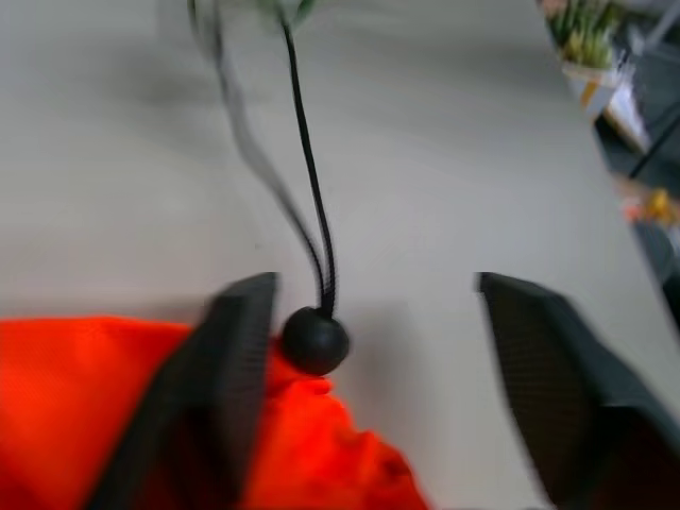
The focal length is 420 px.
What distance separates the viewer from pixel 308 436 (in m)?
0.099

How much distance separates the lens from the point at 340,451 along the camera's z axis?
9.9 centimetres

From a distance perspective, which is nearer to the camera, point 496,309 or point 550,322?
point 550,322

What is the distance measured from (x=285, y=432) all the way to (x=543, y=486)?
2.13 inches

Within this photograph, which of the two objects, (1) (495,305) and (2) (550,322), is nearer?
(2) (550,322)

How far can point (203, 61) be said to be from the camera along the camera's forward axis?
0.209m

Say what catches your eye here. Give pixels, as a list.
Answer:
- orange fabric (107, 404)

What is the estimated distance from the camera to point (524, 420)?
80 mm

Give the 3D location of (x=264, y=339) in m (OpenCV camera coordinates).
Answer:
(-0.016, 0.018, 0.090)

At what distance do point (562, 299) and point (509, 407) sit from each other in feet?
0.083

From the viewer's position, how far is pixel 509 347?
8.9 cm

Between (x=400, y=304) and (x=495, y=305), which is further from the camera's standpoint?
(x=400, y=304)

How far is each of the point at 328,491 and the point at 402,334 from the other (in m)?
0.053

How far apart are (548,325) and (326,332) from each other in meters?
0.051

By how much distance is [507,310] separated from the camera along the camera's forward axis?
0.091m

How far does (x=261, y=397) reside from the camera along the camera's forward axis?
0.080 metres

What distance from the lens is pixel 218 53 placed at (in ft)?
0.706

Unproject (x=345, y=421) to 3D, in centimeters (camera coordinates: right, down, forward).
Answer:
(0.2, 4.1, 10.5)
